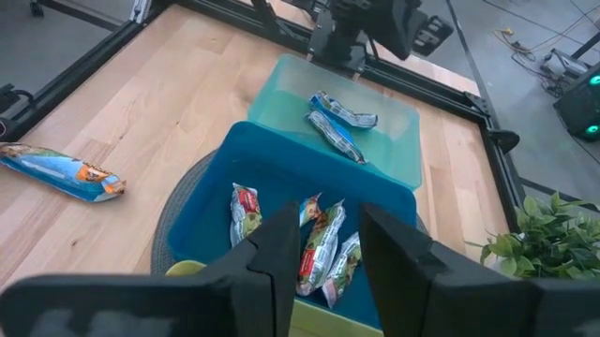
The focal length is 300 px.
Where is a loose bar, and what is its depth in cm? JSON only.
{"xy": [62, 170], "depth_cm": 32.1}
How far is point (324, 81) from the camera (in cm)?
53.6
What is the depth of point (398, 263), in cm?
7.0
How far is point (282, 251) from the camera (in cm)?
7.0
